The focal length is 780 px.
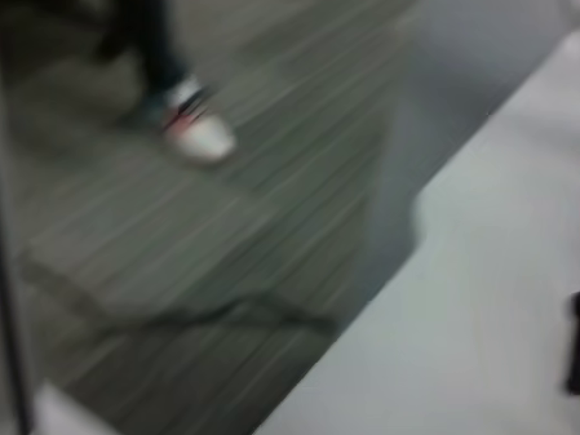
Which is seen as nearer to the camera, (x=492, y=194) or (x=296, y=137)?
(x=492, y=194)

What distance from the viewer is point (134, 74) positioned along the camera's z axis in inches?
79.81

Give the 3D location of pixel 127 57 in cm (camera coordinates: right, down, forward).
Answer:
(-43.4, -42.7, 209.3)

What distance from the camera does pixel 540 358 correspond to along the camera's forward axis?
1.384 feet

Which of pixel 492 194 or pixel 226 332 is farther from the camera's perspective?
pixel 226 332

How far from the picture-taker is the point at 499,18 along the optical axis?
2.805ft

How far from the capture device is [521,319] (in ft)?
1.452

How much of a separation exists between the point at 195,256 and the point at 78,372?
356mm

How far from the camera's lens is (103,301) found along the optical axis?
1.420 metres

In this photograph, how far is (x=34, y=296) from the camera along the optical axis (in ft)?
4.608

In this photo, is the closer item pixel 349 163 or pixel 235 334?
pixel 235 334

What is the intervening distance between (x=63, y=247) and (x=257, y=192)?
1.483ft

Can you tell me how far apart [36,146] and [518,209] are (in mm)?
1431

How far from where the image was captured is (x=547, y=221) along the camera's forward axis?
518mm

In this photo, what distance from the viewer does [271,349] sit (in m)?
1.391

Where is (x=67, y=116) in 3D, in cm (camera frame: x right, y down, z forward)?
(-52.5, -23.8, 185.7)

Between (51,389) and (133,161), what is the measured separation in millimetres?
644

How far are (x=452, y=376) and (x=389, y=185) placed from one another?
68.3 centimetres

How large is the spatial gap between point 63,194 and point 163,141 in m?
0.293

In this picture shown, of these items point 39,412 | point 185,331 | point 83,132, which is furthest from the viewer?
point 83,132

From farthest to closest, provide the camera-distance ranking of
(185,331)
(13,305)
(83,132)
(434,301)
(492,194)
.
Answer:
(83,132), (185,331), (13,305), (492,194), (434,301)

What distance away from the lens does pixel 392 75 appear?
2282mm

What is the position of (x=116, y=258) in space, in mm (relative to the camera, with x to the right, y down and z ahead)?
(-335, 80, 1513)
